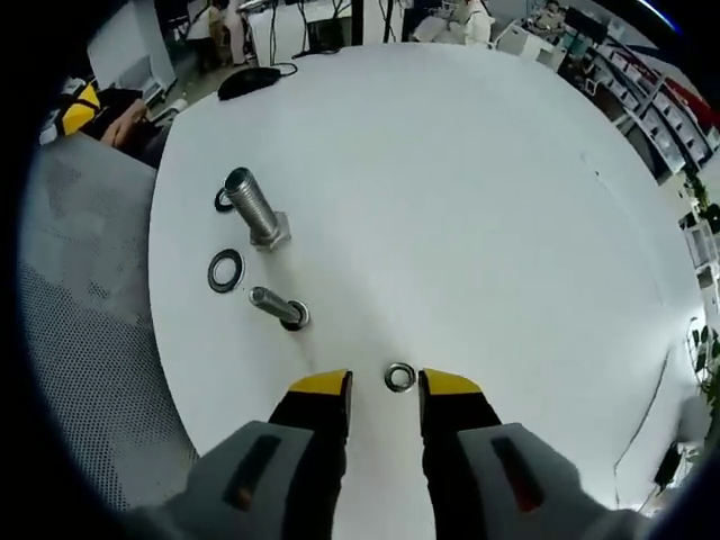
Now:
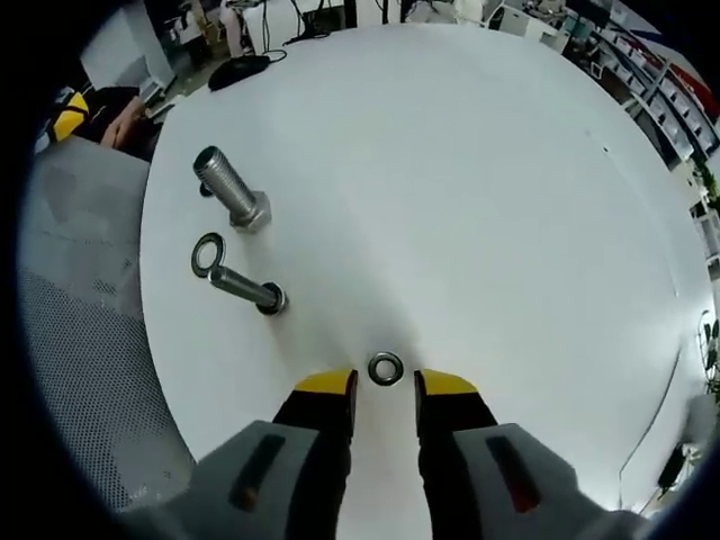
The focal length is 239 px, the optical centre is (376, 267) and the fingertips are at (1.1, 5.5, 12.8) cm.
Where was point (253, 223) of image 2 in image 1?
[275, 243]
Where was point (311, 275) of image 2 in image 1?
[331, 294]
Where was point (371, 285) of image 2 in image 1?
[386, 303]
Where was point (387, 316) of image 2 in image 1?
[400, 331]
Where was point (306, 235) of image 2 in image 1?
[326, 257]
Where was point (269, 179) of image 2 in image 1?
[284, 196]
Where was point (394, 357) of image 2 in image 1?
[408, 367]
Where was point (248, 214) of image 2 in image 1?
[270, 234]
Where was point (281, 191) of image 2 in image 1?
[298, 209]
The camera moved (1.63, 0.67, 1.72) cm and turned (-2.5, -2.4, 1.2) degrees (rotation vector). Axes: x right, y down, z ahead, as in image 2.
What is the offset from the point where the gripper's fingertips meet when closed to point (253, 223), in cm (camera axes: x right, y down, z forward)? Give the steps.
In image 1: (275, 243)
Lens distortion: too large to triangulate
Depth by eye ~ 14.3 cm
Right of the camera ~ -8.3 cm
Down from the camera ~ -3.0 cm
Offset = (right, down, depth) - fingertips = (-8.3, -3.0, 14.3) - (1.1, 5.5, 12.8) = (-9.4, -8.5, 1.5) cm
Between the fingers? no
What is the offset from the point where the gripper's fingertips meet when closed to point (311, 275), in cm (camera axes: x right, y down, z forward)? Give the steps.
In image 1: (331, 294)
Lens distortion: small
Corrected for the turn = (331, 294) rotated by (2.5, 2.4, -1.2) degrees = (342, 284)
Disparity in x = 342 - 311 = 31 px
Pixels from centre = 342 - 376 = -34 px
Depth = (focal length * move right - pixels from centre * move ahead) / disparity = (239 * 1.63 - (-34) * 1.72) / 31 = (389.57 - (-58.48)) / 31 = 448.05 / 31 = 14.5 cm
Right of the camera ~ -4.1 cm
Down from the camera ~ 0.4 cm
Offset = (right, down, depth) - fingertips = (-4.1, 0.4, 14.5) - (1.1, 5.5, 12.8) = (-5.2, -5.1, 1.7) cm
Between the fingers? no
